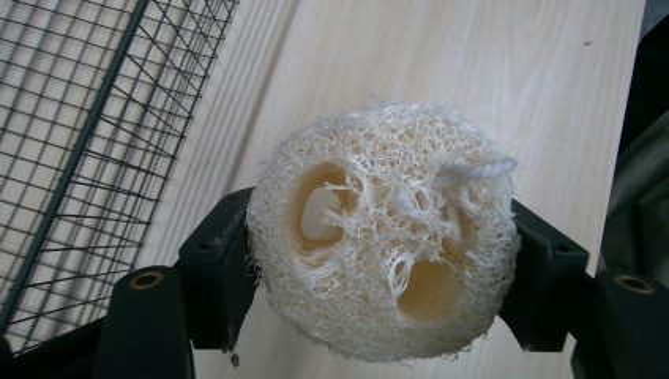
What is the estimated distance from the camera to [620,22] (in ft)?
0.721

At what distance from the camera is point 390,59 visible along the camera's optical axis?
21.3 centimetres

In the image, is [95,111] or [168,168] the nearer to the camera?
[95,111]

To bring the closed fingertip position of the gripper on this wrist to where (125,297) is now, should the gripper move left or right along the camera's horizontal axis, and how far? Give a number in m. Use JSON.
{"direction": "left", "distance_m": 0.047}

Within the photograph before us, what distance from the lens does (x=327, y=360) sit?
189 mm

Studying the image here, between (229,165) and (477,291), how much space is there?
0.162 meters

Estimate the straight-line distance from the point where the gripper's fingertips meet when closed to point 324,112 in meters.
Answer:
0.109

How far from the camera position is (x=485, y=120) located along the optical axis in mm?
210

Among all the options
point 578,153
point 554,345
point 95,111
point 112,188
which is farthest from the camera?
point 578,153

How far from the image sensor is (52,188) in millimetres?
198

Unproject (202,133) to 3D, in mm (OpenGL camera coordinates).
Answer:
(-79, 34, -204)

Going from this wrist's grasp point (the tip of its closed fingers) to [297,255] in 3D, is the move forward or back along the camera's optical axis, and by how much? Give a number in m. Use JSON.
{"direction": "back", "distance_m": 0.037}

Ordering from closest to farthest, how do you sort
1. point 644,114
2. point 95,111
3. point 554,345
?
point 554,345
point 95,111
point 644,114

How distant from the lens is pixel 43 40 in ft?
0.687

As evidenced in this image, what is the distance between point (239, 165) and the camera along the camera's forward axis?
7.95 inches

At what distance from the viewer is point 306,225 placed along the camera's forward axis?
8.0 cm

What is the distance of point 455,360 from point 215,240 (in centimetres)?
17.3

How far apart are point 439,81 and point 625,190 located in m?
0.204

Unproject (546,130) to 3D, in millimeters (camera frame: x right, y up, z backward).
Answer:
(131, 37, -210)

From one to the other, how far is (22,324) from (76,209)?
0.220 feet

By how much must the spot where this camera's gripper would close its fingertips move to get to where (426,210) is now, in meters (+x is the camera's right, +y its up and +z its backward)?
(0.010, 0.003, 0.042)

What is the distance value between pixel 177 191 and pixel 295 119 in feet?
0.267

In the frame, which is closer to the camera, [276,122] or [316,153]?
[316,153]

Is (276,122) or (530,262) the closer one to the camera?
(530,262)

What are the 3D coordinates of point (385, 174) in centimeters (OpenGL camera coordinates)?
(1.1, 0.3, -7.2)

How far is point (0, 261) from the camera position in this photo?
0.631 feet
